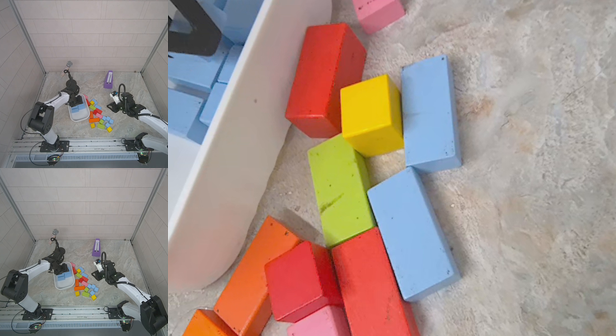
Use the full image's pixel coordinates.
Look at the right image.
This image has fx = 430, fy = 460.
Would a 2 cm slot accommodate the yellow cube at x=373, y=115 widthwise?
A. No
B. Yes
A
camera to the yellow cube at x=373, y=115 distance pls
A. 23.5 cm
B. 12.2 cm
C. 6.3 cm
A
